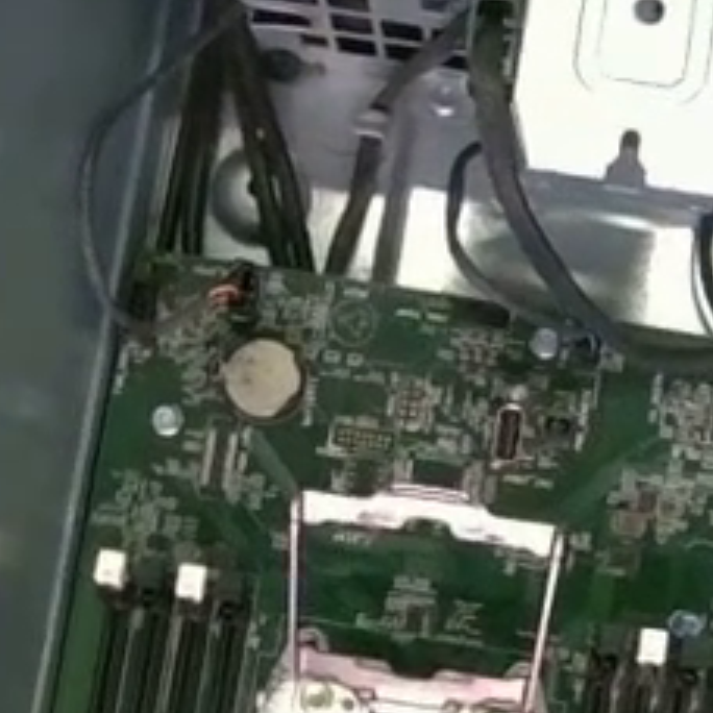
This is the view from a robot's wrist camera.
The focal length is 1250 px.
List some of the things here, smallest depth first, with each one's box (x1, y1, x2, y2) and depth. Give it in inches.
black cable: [75, 6, 244, 331], 12.3 in
black cable: [325, 6, 469, 275], 12.3 in
round silver object: [222, 338, 303, 422], 12.6 in

